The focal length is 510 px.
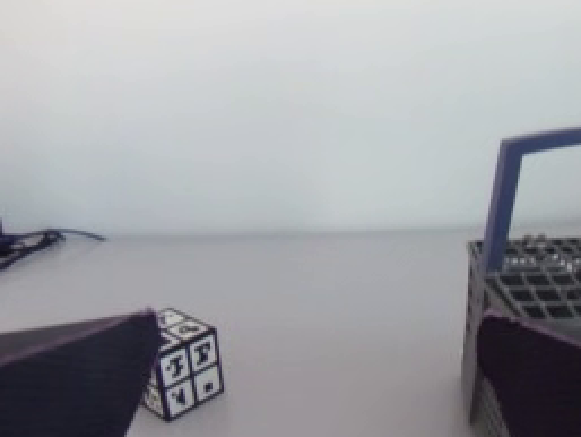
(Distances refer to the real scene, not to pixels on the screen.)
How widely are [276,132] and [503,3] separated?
41.9cm

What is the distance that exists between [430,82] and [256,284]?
0.41 meters

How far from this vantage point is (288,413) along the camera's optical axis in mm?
376

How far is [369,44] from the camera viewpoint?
743 mm

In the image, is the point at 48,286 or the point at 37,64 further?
the point at 37,64

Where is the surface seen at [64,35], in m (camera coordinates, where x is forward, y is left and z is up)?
(0.753, 0.378, 0.298)

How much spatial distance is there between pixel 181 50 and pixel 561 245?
2.034 feet

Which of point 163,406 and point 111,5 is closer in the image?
point 163,406

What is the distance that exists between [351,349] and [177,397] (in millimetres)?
172

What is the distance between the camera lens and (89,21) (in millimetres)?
746

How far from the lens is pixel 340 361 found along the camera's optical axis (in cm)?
44.8

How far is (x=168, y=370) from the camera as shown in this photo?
14.10 inches

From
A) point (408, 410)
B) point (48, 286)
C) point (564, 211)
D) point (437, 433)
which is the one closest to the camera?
point (437, 433)

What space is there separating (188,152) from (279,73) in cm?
18.9

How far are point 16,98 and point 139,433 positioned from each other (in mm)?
671

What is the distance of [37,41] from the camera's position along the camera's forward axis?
0.76 m

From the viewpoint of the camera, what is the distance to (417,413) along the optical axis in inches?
14.33

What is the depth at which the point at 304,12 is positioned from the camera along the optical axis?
0.73m

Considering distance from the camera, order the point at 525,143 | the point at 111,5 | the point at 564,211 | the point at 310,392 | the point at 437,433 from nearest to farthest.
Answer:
the point at 525,143 → the point at 437,433 → the point at 310,392 → the point at 111,5 → the point at 564,211

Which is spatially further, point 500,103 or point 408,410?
point 500,103

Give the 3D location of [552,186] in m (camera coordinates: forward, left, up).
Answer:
(0.789, -0.444, 0.051)

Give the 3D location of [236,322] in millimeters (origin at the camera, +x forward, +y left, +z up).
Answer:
(528, 57, -109)

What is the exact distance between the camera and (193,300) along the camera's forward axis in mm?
590
